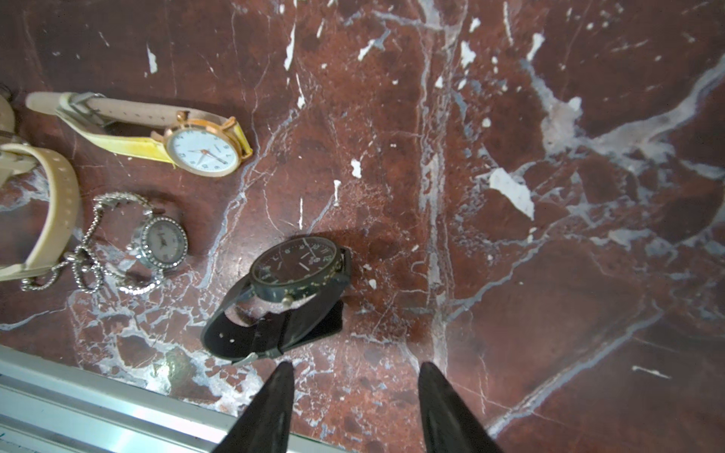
Estimate the black watch near (306, 266)'s real width, not how big it looks in the image. Round it.
=> 4 cm
Check the length of the black watch near (306, 266). Round it.
=> 7 cm
